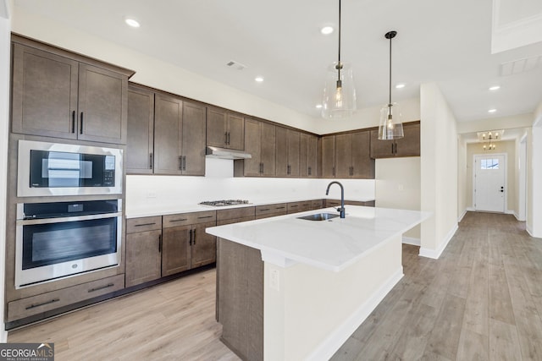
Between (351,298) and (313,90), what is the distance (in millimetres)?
3487

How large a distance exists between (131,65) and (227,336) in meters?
3.30

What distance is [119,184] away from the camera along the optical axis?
2559 millimetres

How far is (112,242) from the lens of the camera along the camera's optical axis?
2.53 meters

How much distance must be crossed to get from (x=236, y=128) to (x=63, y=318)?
10.4 feet

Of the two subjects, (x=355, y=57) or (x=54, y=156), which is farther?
(x=355, y=57)

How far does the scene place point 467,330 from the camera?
2.10m

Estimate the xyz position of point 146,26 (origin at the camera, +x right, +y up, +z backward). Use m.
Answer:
(-1.35, 1.67, -2.59)

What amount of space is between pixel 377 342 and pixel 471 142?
1059 centimetres

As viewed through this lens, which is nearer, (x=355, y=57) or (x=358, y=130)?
(x=355, y=57)

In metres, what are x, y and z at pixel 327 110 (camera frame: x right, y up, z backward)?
(0.54, 0.67, -2.28)

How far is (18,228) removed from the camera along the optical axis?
6.57ft

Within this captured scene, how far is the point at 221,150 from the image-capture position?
3.72 meters

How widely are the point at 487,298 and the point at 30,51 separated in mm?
5141

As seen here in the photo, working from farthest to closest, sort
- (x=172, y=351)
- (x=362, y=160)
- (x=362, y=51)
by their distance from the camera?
(x=362, y=160) > (x=362, y=51) > (x=172, y=351)

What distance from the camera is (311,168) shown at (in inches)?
224

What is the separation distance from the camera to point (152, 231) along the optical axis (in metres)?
2.83

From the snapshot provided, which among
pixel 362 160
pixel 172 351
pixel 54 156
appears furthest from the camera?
pixel 362 160

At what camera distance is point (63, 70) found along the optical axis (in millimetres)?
2244

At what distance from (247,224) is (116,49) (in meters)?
2.77

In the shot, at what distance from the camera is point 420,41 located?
2.76 metres

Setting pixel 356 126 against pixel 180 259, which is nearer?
pixel 180 259

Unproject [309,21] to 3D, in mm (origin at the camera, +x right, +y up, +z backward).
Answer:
(391, 1617, -2432)
